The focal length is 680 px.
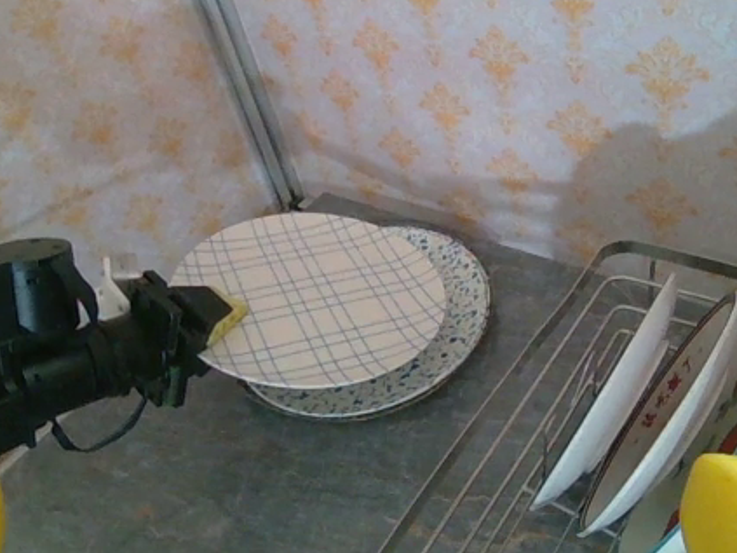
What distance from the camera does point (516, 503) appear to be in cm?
52.5

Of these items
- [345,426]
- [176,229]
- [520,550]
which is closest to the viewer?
[520,550]

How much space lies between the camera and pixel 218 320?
1.825ft

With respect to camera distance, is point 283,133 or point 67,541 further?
point 283,133

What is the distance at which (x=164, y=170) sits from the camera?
0.800m

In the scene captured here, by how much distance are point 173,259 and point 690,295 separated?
0.583 meters

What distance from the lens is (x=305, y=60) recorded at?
2.481 feet

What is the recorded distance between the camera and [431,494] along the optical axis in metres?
0.546

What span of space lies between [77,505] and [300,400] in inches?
8.95

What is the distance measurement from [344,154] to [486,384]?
35.0 cm

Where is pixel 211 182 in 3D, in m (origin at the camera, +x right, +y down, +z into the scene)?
(-0.201, -0.121, 0.860)

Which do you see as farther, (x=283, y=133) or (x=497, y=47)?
(x=283, y=133)

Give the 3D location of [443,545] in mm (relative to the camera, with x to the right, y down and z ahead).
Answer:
(55, 197, 516)

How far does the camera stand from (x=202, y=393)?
68.7cm

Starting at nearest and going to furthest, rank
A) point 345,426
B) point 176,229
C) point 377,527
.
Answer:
point 377,527 < point 345,426 < point 176,229

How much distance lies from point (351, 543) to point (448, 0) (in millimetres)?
455

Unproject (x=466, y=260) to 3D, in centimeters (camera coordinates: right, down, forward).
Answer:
(9.8, -1.7, 69.4)

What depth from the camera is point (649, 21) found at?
486 mm

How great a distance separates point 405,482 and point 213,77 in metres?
0.526

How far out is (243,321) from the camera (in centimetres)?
59.2

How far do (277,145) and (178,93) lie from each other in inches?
6.01

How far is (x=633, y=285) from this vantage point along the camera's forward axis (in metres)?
0.654

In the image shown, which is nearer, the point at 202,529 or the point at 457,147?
the point at 202,529
